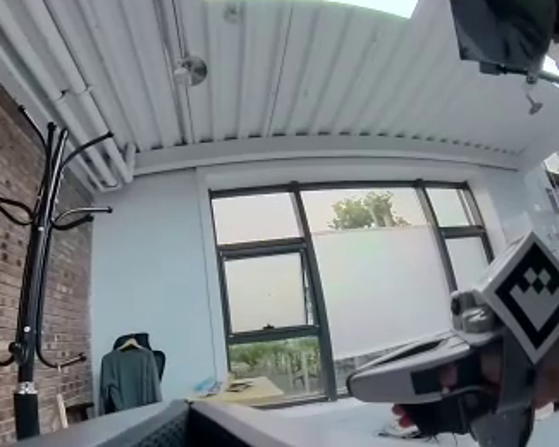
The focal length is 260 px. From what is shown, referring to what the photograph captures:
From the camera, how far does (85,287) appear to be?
5.530ft

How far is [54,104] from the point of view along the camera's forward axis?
116.2 cm

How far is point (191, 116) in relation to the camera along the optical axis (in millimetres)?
2211

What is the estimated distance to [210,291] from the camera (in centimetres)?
204.8

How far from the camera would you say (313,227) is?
2.918 meters

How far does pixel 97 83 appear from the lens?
1552 mm

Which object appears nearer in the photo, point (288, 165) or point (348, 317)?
point (348, 317)

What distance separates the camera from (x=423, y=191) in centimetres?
363.1

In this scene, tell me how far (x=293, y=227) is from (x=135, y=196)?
1.662m

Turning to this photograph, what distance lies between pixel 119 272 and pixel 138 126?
1.352 metres

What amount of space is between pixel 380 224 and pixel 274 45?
220.4cm

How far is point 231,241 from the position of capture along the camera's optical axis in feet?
8.577

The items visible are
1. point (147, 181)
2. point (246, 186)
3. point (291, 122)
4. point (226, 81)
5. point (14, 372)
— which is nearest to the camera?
point (14, 372)

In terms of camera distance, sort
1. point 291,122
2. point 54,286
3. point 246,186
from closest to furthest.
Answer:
1. point 54,286
2. point 291,122
3. point 246,186

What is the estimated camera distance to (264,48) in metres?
1.841

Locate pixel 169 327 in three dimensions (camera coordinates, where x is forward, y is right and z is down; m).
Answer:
(1.830, -0.858, 0.835)

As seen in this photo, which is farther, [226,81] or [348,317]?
[348,317]

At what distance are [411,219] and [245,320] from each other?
2.452 meters

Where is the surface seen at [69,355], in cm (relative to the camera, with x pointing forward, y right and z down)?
(123.0, -141.7, 89.2)

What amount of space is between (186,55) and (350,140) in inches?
80.64

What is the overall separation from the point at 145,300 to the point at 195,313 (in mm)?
451

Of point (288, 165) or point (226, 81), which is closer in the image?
point (226, 81)

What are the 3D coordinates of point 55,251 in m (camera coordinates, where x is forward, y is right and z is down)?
(1.329, -1.503, 0.132)
